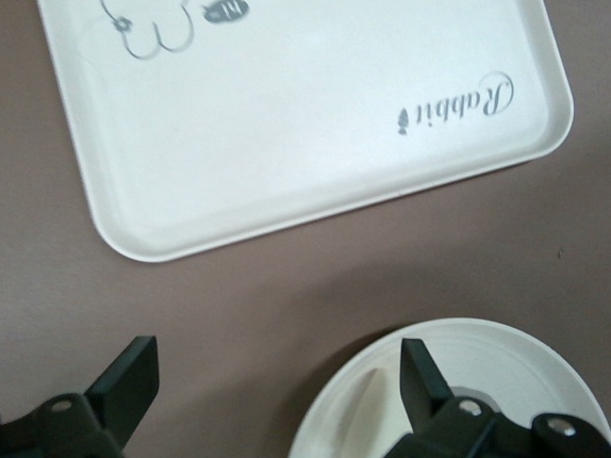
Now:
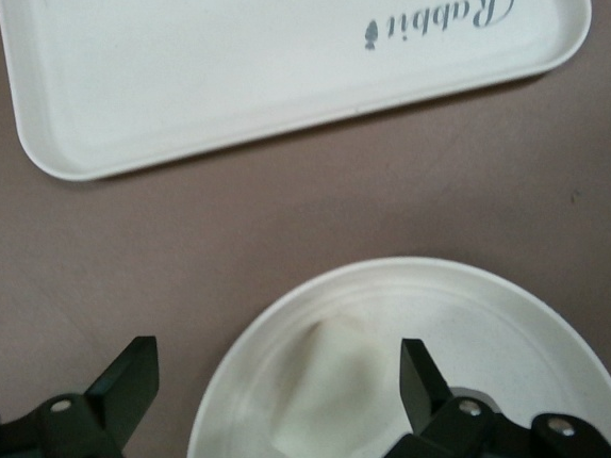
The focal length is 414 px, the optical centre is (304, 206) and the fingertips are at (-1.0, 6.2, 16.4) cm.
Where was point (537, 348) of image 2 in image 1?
[539, 378]
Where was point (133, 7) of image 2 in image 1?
[190, 93]
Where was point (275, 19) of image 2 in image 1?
[321, 106]
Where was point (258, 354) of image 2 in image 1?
[326, 404]
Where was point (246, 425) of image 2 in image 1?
out of view
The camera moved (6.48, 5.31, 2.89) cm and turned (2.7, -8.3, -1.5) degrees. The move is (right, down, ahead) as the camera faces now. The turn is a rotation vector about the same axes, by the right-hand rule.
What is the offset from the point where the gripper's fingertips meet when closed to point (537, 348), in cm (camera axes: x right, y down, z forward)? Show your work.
In image 1: (539, 378)
Lens distortion: small
With the camera's turn undone = (539, 378) rotated by (-2.7, 8.3, 1.5) degrees = (627, 428)
Disparity in x = 627 − 537 = 90 px
Pixels from centre = 627 − 304 = 323 px
Depth = (focal length × move right − pixels from centre × move ahead) / disparity = (414 × 6.48 − 323 × 2.89) / 90 = (2682.72 − 933.47) / 90 = 1749.25 / 90 = 19.4 cm
Right of the camera = (x − centre x) × depth / focal length = (537 − 304) × 19.4 / 414 = 10.9 cm
Down from the camera = (y − centre y) × depth / focal length = (348 − 206) × 19.4 / 414 = 6.7 cm
From the fingertips = (right, down, depth) − fingertips = (10.9, 6.7, 19.4) − (-1.0, 6.2, 16.4) = (11.9, 0.5, 3.0) cm
Would the fingertips close on that exact spot? no
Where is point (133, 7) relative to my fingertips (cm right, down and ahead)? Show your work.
In image 1: (190, 93)
Lens distortion: small
With the camera's turn undone = (190, 93) rotated by (-2.7, 8.3, 1.5) degrees = (256, 115)
Disparity in x = 256 − 133 = 123 px
Pixels from centre = 256 − 304 = -48 px
Depth = (focal length × move right − pixels from centre × move ahead) / disparity = (414 × 6.48 − (-48) × 2.89) / 123 = (2682.72 − (-138.72)) / 123 = 2821.44 / 123 = 22.9 cm
Right of the camera ≈ -9.6 cm
Down from the camera ≈ -11.1 cm
From the fingertips = (right, down, depth) − fingertips = (-9.6, -11.1, 22.9) − (-1.0, 6.2, 16.4) = (-8.6, -17.3, 6.5) cm
Would the fingertips close on that exact spot? no
